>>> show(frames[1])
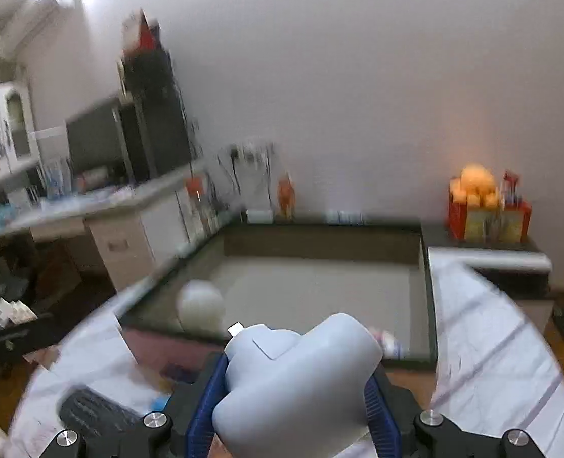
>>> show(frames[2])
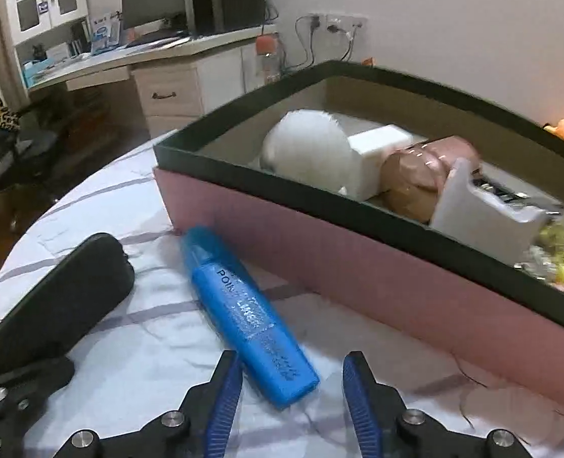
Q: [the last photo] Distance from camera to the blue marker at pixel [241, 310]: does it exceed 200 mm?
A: No
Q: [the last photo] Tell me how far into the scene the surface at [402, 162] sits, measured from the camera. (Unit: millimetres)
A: 170 mm
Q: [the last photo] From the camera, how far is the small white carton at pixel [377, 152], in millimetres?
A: 177 mm
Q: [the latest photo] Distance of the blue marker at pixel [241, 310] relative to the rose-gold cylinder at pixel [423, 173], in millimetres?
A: 120 mm
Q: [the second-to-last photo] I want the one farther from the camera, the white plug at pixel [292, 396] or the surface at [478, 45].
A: The surface at [478, 45]
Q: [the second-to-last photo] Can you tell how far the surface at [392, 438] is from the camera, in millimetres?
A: 62 mm
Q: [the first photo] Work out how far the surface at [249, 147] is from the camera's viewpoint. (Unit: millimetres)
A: 1382 mm
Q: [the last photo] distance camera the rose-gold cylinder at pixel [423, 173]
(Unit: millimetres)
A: 159 mm
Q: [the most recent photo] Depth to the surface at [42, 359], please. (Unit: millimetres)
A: 107 mm
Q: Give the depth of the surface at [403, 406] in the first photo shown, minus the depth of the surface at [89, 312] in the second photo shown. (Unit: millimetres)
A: -60 mm
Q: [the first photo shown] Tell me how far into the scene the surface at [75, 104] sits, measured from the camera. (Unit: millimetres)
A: 1554 mm
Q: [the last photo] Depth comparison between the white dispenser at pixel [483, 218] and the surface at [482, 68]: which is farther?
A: The surface at [482, 68]
